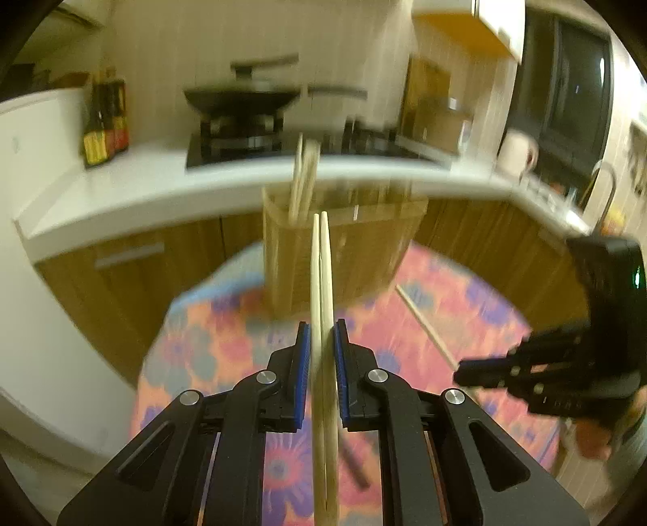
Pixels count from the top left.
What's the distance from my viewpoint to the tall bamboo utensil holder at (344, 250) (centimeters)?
About 25.4 cm from the camera.
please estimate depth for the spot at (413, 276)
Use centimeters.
Depth: 40.0 cm.
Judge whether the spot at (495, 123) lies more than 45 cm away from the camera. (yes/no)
Yes
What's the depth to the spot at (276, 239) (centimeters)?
Approximately 22.1 cm.
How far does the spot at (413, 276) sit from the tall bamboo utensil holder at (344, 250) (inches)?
The distance is about 7.8 in.
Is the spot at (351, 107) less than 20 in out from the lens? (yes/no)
No
